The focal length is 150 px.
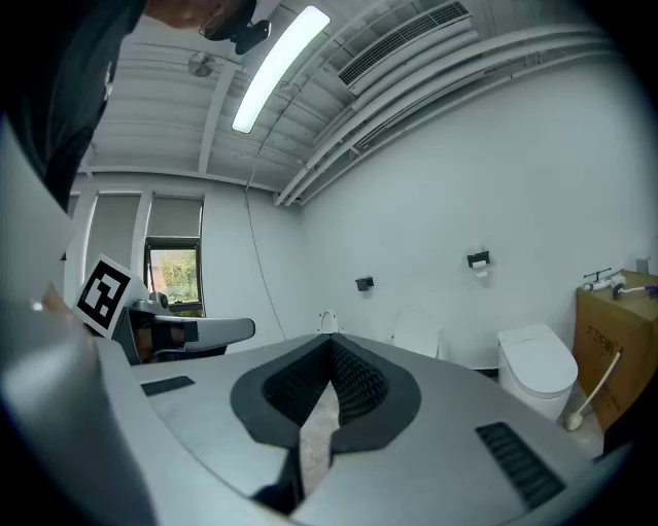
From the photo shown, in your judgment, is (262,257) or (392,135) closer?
(392,135)

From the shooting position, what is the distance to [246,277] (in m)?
1.957

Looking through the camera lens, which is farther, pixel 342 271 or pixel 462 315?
pixel 342 271

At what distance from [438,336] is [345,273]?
1.274 meters

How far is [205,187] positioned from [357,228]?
2233 mm

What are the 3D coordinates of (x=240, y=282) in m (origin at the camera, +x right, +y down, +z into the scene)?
(-1.169, 0.261, 1.890)

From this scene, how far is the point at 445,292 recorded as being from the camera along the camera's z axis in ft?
3.764

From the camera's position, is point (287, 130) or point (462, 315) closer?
point (462, 315)

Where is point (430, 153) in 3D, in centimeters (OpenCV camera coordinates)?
(95.5, -102.2, 111.8)

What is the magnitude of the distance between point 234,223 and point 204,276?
829 mm

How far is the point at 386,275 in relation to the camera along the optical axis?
157.3 cm

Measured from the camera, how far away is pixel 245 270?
1.965 m

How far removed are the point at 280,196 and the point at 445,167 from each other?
2144 millimetres

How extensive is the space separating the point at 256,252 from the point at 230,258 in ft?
1.266

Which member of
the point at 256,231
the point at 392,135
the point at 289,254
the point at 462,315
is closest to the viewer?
the point at 462,315

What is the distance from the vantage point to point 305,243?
265.9cm

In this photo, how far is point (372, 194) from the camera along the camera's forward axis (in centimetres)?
164.2

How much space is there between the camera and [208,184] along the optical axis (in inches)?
70.90

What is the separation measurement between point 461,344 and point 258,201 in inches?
122.89

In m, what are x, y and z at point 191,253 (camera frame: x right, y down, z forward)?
(-1.935, -0.123, 1.765)

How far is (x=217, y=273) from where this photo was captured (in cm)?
172.7

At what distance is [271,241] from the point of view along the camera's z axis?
7.544 ft

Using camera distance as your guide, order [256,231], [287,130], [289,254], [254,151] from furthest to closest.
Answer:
[289,254] → [256,231] → [254,151] → [287,130]
